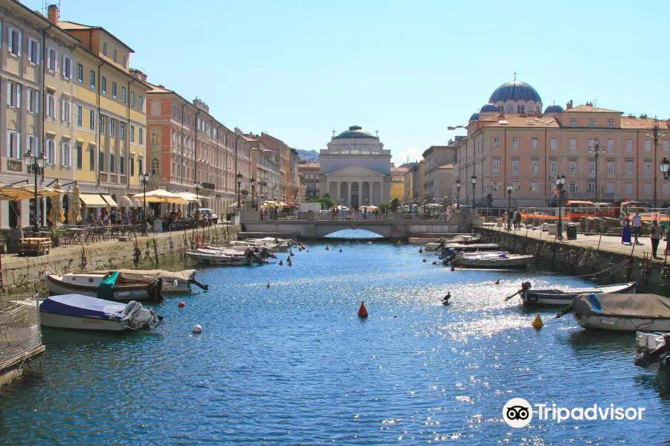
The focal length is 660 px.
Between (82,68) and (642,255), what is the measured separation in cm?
3944

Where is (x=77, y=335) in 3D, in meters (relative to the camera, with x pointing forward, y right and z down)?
(23.59, -9.20, 4.02)

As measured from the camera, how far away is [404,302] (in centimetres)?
3316

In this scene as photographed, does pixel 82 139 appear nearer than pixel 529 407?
No

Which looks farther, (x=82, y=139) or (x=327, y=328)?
(x=82, y=139)

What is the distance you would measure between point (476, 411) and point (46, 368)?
40.9 feet

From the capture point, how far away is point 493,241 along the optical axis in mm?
64875

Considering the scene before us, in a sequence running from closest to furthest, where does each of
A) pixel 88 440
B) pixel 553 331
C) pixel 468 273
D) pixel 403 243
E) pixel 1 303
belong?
pixel 88 440 → pixel 1 303 → pixel 553 331 → pixel 468 273 → pixel 403 243

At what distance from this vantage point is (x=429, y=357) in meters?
21.8

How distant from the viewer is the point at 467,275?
45.4m

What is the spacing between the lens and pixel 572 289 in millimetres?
31438

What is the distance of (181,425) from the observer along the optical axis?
15602mm

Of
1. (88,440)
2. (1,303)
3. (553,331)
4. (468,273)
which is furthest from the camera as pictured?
(468,273)

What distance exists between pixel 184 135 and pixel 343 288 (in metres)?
43.1

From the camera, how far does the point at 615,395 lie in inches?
694

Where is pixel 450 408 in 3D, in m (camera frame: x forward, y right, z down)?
(16.89, 2.95, 4.74)

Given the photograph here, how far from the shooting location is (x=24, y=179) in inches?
1550

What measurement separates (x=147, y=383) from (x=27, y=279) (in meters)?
12.9

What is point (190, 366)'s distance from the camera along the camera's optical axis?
2047cm

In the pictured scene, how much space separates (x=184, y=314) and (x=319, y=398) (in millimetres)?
12983

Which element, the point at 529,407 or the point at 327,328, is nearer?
the point at 529,407

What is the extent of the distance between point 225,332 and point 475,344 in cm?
940

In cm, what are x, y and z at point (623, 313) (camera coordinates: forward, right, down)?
(2397, 1045, 328)
